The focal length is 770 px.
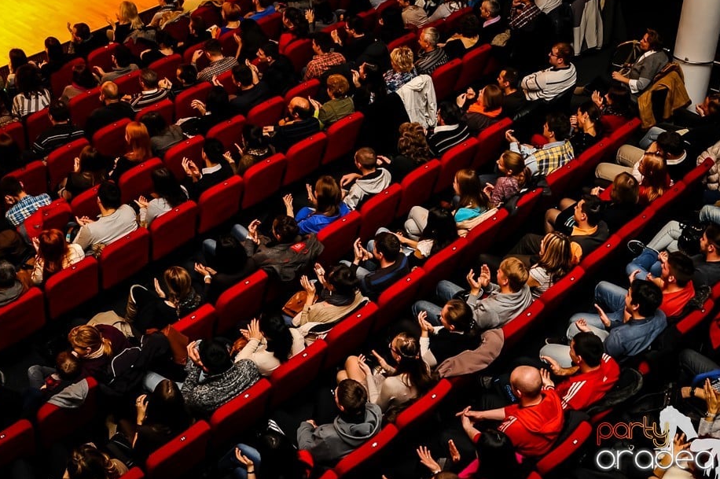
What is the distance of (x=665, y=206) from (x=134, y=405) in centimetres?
353

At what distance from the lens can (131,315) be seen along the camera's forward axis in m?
4.64

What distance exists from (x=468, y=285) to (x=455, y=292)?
444mm

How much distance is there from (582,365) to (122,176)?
3303 mm

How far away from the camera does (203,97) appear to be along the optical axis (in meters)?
6.56

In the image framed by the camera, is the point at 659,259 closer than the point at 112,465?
No

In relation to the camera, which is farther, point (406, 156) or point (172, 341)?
point (406, 156)

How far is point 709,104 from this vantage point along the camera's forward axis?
572cm

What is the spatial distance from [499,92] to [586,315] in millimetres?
2235

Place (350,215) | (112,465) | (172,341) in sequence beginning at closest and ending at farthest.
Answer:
(112,465) < (172,341) < (350,215)

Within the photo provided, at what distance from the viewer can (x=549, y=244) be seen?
14.8 ft

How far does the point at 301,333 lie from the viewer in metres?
4.38

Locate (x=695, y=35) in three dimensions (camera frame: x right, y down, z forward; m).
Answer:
(2.83, -1.73, 6.54)

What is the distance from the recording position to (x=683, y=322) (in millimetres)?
4211

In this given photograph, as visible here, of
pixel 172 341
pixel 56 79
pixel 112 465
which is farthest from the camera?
pixel 56 79

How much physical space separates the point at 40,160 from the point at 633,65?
4.96 metres

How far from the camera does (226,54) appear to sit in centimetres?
766

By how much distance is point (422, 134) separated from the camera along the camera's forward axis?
18.5 feet

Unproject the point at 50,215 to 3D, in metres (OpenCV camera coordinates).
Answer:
(-2.06, -0.16, 5.13)

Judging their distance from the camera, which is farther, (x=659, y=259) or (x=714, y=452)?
(x=659, y=259)

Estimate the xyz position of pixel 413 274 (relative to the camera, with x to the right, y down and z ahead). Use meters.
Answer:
(0.32, 0.21, 4.54)

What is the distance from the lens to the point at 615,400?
3.93 m

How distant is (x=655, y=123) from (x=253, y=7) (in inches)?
183
